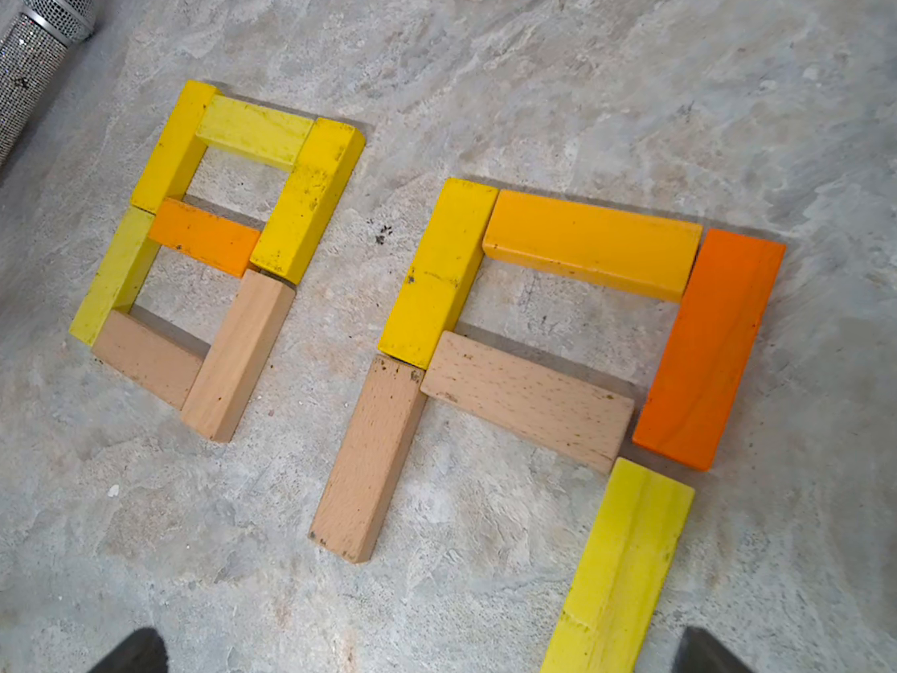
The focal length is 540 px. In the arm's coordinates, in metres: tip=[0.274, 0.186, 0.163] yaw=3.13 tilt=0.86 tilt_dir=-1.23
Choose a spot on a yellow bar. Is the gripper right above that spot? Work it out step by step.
Yellow bar: pixel (613, 592)
Going straight down, the gripper lands at: (544, 588)
Error right in the picture ≈ 0.028 m
Error up in the picture ≈ 0.000 m
Picture right, in the arm's axes = (cos(yaw), sin(yaw)) = (cos(3.13), sin(3.13)) = (-1.000, 0.012)
Picture up, in the arm's axes = (-sin(yaw), cos(yaw)) = (-0.012, -1.000)
Move = error right * picture right + error up * picture up = 0.028 * (-1.000, 0.012) + 0.000 * (-0.012, -1.000) = (-0.028, 0.000) m
Target = tip + move = (0.274, 0.186) + (-0.028, 0.000) = (0.246, 0.186) m
Distance to move = sqrt((-0.028)^2 + 0.000^2) = 0.028 m
Lined up (within 0.02 m)? 0.028 >= 0.02, so no
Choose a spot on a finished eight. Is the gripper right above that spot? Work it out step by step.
Finished eight: pixel (206, 236)
Going straight down, the gripper lands at: (544, 588)
Error right in the picture ≈ -0.192 m
Error up in the picture ≈ 0.182 m
Picture right, in the arm's axes = (cos(yaw), sin(yaw)) = (cos(3.13), sin(3.13)) = (-1.000, 0.012)
Picture up, in the arm's axes = (-sin(yaw), cos(yaw)) = (-0.012, -1.000)
Move = error right * picture right + error up * picture up = -0.192 * (-1.000, 0.012) + 0.182 * (-0.012, -1.000) = (0.190, -0.184) m
Target = tip + move = (0.274, 0.186) + (0.190, -0.184) = (0.464, 0.002) m
Distance to move = sqrt(0.190^2 + (-0.184)^2) = 0.264 m
Lined up (within 0.02 m)? 0.264 >= 0.02, so no
